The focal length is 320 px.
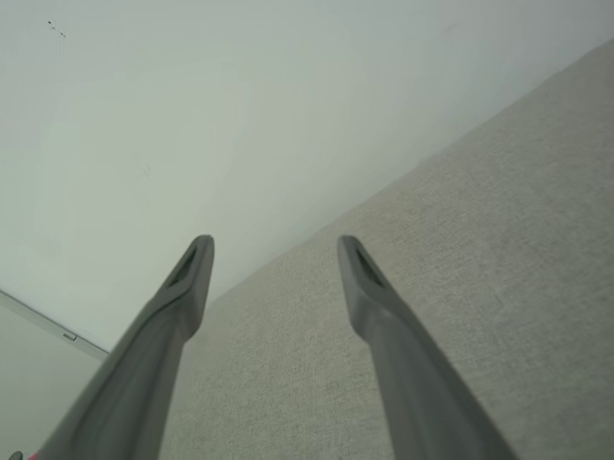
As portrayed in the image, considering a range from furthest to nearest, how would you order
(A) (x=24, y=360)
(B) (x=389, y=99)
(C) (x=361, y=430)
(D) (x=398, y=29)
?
(A) (x=24, y=360) → (B) (x=389, y=99) → (D) (x=398, y=29) → (C) (x=361, y=430)

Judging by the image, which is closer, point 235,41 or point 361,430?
point 361,430

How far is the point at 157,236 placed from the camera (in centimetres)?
68.5

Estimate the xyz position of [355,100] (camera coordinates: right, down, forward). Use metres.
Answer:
(0.079, -0.217, 0.529)

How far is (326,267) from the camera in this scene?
1.228 ft

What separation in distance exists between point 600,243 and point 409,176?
0.224 meters

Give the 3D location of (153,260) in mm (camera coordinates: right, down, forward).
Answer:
(-374, 75, 723)

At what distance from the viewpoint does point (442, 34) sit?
478 millimetres

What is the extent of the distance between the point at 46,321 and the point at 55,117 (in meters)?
0.665

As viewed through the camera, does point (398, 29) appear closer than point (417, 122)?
Yes

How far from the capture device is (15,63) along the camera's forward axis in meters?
0.487

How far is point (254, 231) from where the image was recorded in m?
0.671

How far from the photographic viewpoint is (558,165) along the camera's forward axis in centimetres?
26.2

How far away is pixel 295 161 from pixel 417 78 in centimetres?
24.0

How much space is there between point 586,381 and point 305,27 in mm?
514

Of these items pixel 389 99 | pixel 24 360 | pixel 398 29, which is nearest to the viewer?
pixel 398 29

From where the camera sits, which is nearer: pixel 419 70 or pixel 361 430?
pixel 361 430

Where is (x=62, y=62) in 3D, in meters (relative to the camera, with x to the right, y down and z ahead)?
(-0.431, -0.297, 0.491)

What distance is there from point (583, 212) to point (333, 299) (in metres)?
0.205

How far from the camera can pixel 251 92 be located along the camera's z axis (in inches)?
20.49

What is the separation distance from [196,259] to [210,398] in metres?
0.319

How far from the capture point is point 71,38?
1.545ft

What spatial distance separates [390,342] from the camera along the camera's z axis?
0.074 meters
